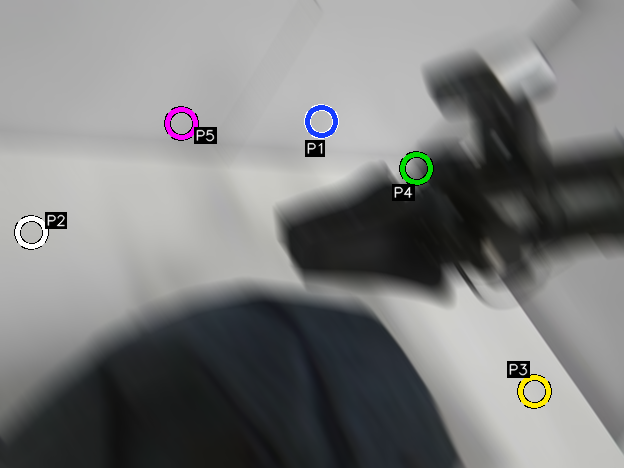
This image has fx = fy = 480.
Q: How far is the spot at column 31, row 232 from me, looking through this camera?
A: 0.387 m
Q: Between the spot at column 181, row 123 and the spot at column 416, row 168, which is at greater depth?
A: The spot at column 416, row 168
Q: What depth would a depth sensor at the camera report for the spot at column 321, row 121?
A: 0.617 m
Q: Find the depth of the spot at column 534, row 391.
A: 0.621 m
